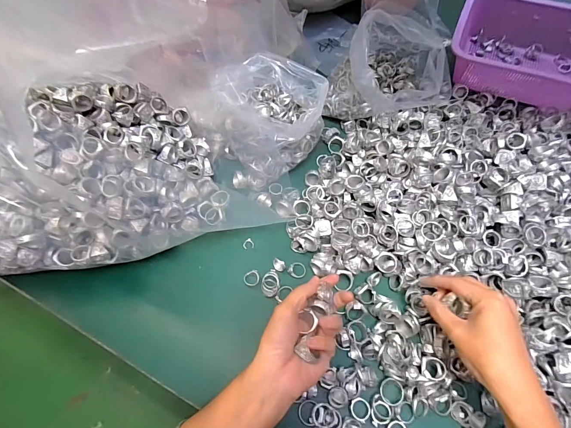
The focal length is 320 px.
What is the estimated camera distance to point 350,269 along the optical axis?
415 millimetres

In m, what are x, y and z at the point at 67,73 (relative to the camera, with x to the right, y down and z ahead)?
(-0.317, -0.204, 0.467)

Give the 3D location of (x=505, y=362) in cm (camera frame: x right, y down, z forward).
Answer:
(18.2, 12.3, 26.9)

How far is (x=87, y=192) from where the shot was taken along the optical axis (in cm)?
38.9

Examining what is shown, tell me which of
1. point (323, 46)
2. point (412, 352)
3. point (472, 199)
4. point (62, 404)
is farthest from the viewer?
point (62, 404)

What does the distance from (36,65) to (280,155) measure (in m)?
0.364

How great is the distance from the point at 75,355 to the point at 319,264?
1015 millimetres

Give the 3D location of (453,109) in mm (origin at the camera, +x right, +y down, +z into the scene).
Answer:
(269, -167, 518)

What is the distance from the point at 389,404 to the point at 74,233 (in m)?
0.408

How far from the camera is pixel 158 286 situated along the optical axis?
0.435 metres

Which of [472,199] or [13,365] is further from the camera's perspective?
[13,365]

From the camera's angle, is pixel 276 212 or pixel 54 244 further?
pixel 276 212

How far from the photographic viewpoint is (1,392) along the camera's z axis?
101.4 cm

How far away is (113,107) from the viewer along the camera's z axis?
439 millimetres

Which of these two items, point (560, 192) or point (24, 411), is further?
point (24, 411)

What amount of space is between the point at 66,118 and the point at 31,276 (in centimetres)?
21.6

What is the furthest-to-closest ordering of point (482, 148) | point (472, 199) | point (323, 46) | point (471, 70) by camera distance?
1. point (323, 46)
2. point (471, 70)
3. point (482, 148)
4. point (472, 199)

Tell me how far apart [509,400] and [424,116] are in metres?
0.368

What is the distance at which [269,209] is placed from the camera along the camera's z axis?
479mm

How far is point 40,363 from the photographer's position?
3.428 ft

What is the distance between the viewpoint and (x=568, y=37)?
68.9 centimetres

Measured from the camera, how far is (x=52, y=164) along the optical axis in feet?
1.314

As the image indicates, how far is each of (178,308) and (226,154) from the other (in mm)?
246
